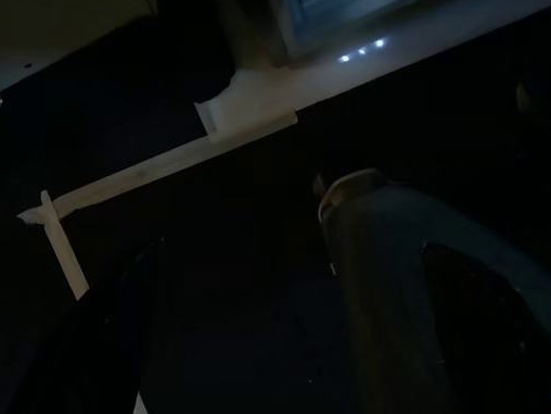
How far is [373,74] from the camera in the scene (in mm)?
531

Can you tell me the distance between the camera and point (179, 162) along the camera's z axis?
57.6 cm

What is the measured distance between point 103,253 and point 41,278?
10.8cm

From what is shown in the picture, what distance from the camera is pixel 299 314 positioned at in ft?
1.931

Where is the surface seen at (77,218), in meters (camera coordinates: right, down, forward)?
(-0.275, 0.016, 0.604)

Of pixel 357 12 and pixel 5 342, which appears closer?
pixel 357 12

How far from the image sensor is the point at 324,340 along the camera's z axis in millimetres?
592

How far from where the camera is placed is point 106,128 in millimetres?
583

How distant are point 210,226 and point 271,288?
0.375 feet

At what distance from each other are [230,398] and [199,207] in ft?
0.895

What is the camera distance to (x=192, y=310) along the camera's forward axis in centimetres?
60.4

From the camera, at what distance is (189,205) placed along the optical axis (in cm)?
58.2

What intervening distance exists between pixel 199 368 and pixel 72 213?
0.280 meters

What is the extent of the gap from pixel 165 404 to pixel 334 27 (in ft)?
1.801

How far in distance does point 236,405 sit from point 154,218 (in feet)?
0.937

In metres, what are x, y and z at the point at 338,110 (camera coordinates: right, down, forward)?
(0.077, -0.118, 0.542)

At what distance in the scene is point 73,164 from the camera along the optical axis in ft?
1.952

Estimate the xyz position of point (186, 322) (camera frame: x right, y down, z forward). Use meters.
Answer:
(-0.123, 0.158, 0.608)

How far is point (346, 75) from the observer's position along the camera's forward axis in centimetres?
53.5
